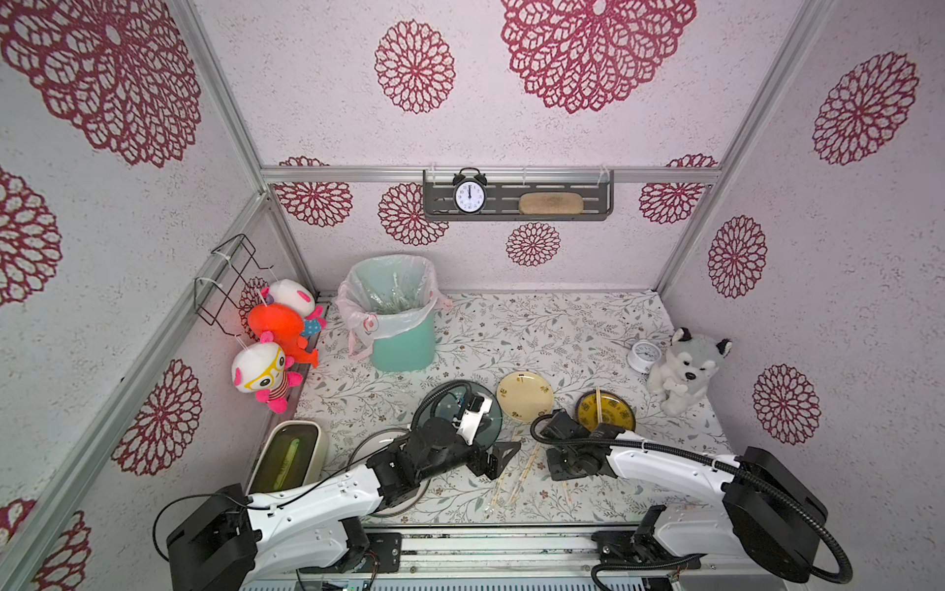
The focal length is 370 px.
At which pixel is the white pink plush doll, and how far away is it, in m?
(315, 321), 1.064 m
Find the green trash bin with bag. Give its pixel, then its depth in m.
(387, 309), 1.015 m
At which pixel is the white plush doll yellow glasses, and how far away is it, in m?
(262, 369), 0.805 m
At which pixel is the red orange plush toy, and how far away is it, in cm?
(273, 317), 90.8 cm
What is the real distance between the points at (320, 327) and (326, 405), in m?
0.241
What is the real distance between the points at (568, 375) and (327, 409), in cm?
66.3
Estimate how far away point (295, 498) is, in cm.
48.3
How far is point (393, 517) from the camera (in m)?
0.799
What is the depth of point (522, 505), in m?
0.817
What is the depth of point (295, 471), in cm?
80.8
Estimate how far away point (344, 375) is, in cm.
103.7
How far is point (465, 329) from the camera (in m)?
1.144
